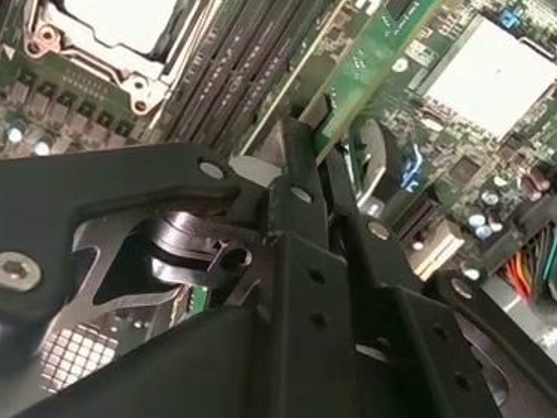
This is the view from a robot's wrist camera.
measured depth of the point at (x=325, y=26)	0.26 m.
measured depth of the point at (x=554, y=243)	0.28 m.
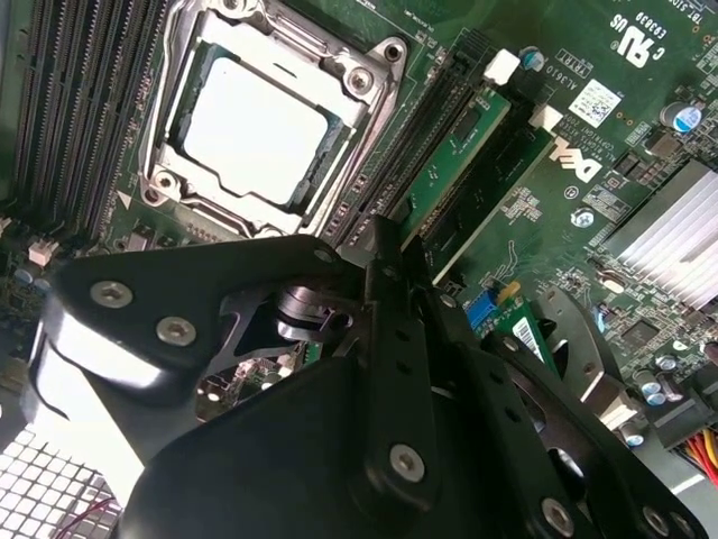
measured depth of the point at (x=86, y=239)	0.19 m.
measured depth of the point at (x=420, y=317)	0.12 m.
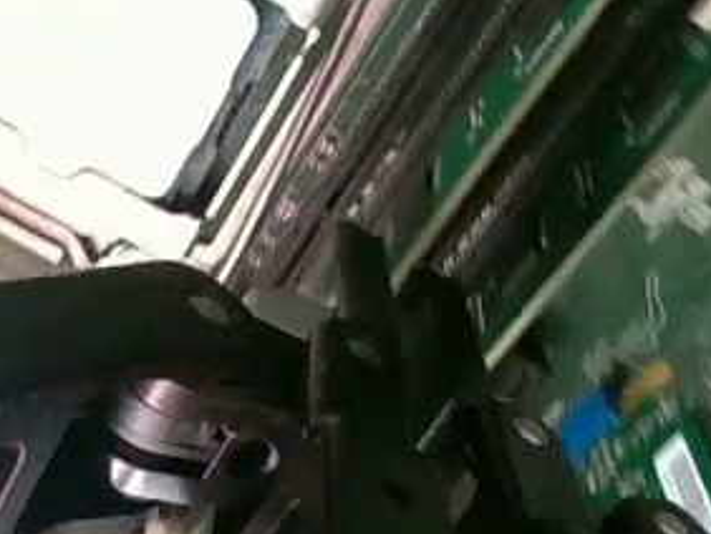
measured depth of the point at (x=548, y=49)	0.16 m.
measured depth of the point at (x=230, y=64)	0.17 m.
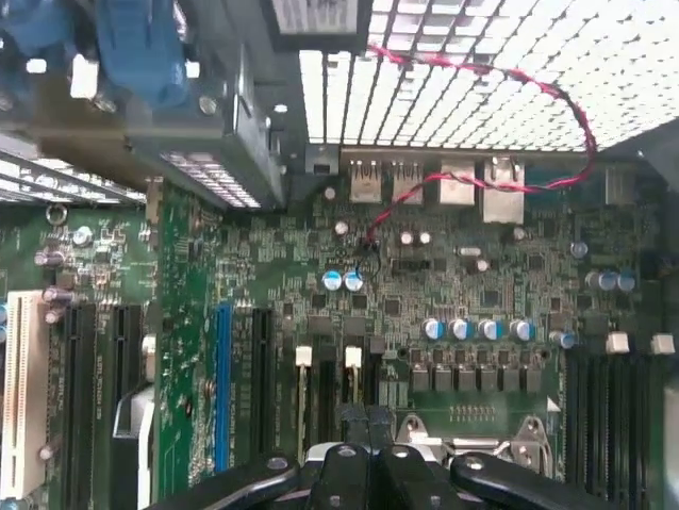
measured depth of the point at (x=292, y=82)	0.11 m.
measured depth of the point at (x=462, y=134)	0.14 m.
